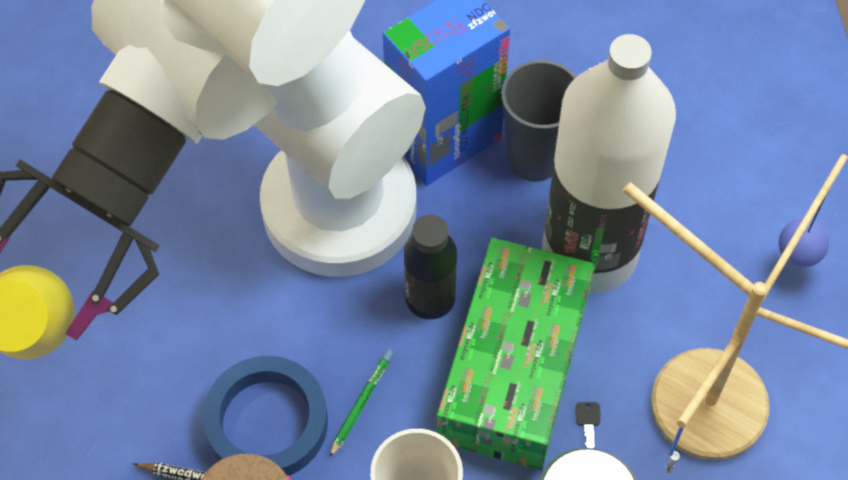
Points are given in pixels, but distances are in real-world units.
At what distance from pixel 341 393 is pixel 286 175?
209mm

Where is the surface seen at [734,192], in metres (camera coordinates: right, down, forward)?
(0.289, -0.044, 1.392)

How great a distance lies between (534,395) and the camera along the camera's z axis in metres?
1.229

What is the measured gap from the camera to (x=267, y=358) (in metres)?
1.288

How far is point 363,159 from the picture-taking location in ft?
3.946

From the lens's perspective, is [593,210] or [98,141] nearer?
[98,141]

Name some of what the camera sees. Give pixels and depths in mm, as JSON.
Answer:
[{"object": "bottle", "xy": [430, 268], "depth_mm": 1249}, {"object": "box", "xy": [515, 353], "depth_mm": 1247}]

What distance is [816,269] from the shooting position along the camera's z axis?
1.353 meters

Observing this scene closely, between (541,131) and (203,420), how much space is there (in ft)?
1.251

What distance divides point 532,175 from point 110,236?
1.287 ft

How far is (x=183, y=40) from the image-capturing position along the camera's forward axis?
41.16 inches

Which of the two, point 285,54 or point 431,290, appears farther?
point 431,290

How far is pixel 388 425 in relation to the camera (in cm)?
128.4

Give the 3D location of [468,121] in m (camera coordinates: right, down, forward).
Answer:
(0.040, -0.107, 1.348)

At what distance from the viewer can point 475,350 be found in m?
1.248

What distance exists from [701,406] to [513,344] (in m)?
0.173

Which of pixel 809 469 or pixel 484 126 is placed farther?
pixel 484 126

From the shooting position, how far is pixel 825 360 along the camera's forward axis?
51.62 inches
